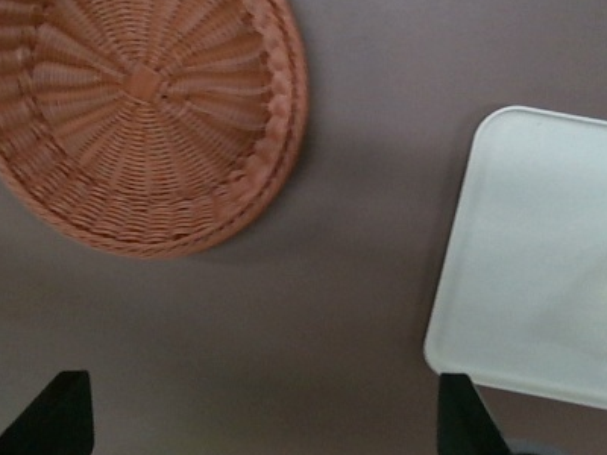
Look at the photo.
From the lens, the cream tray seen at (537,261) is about 21 in away.
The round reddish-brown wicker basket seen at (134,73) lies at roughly 20 in from the camera.
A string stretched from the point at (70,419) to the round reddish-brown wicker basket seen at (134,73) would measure 17 in.
